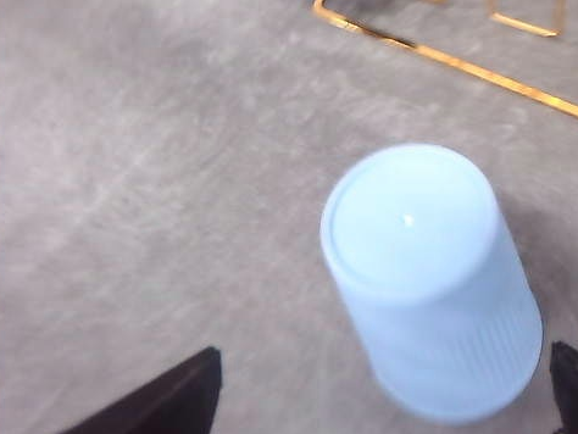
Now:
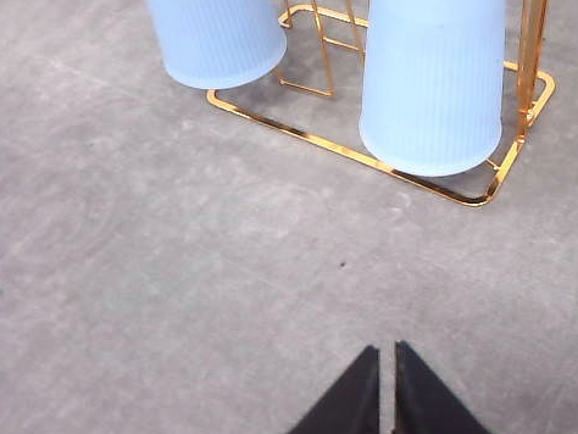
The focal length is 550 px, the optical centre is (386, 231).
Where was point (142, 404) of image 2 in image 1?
[248, 311]
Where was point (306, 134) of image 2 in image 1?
[416, 45]
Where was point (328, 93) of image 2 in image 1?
out of view
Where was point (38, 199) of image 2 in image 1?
[157, 113]
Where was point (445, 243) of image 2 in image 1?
[564, 164]
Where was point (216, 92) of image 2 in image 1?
[324, 0]
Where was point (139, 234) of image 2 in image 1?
[248, 149]
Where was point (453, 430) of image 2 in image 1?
on the gripper
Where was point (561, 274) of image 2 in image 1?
out of view
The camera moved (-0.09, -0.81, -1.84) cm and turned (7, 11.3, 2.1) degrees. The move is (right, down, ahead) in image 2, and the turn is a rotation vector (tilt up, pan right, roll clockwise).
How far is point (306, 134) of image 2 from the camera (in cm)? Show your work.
Match in image 1: (416, 45)
Lens distortion: small
Without the rotation = (416, 45) rotated by (-7, -11.3, -2.1) degrees = (302, 117)
Disparity in y = 117 - 134 = -17 px
Pixels from centre = 117 - 231 = -114 px
Depth = (focal length × move down - pixels from centre × move ahead) / disparity = (550 × (-0.81) - (-114) × (-1.84)) / (-17) = (-445.5 - 209.76) / (-17) = -655.26 / (-17) = 38.5 cm
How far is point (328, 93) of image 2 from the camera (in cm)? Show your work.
Match in image 1: out of view, so can't triangulate
Estimated depth ≈ 40.3 cm
